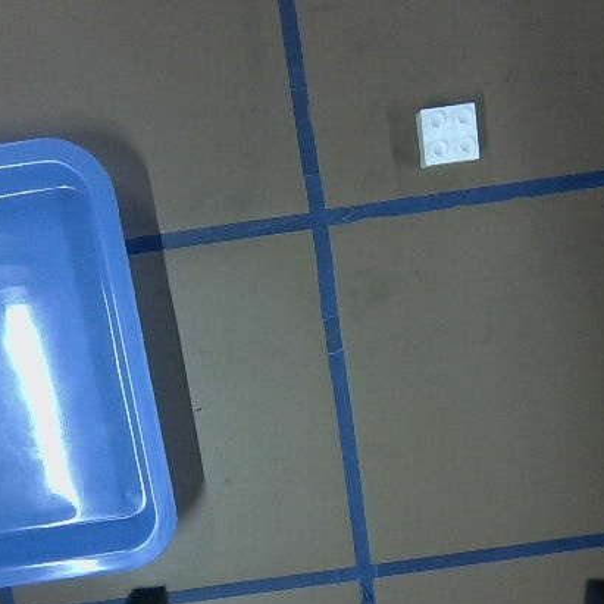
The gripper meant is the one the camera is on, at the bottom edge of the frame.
- How much does the wrist need to advance for the fingertips to be even with the white block located at (447,131)? [inches]
= 9.9
- Relative to my gripper, is the white block located at (447,131) on the left or the right?
= right
